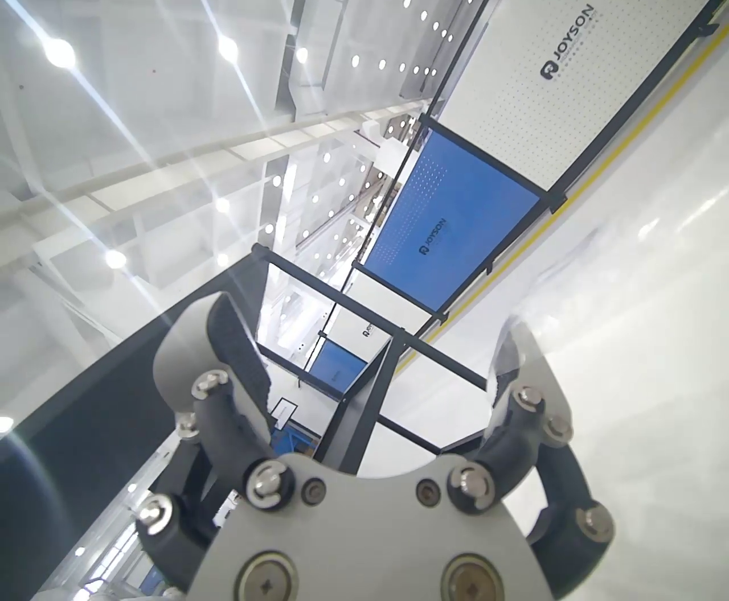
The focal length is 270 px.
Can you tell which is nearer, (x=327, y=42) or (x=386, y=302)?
(x=386, y=302)

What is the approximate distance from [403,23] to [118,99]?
538.9cm

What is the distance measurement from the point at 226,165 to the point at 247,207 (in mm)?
871

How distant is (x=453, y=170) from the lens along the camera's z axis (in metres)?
2.074

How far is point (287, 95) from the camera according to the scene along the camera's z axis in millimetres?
4114

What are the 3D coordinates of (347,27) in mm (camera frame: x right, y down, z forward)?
(-421, -4405, 4136)

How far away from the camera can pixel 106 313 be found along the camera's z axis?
3.155 meters

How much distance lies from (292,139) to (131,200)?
255.6 centimetres

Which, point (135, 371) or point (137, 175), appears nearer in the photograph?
point (135, 371)

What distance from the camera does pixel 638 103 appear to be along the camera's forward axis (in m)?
1.456

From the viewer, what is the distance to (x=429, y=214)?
231.8 cm

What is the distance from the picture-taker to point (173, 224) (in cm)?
343.1

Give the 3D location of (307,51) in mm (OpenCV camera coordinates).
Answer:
(-973, -3682, 3829)

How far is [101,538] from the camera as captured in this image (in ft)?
10.808

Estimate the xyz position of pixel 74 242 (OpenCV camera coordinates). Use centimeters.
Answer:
(-303.6, -58.6, 256.2)

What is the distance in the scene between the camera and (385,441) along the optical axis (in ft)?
7.659

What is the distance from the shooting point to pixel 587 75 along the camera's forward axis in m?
1.483

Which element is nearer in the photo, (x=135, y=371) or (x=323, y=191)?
(x=135, y=371)

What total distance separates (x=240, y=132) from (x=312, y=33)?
1.766 metres

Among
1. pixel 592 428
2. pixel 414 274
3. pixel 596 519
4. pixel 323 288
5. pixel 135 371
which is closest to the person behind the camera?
pixel 596 519

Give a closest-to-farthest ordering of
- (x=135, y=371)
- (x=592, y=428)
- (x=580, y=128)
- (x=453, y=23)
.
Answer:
(x=592, y=428)
(x=135, y=371)
(x=580, y=128)
(x=453, y=23)

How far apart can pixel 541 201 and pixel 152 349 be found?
240.1 cm

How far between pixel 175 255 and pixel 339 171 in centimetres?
354.0
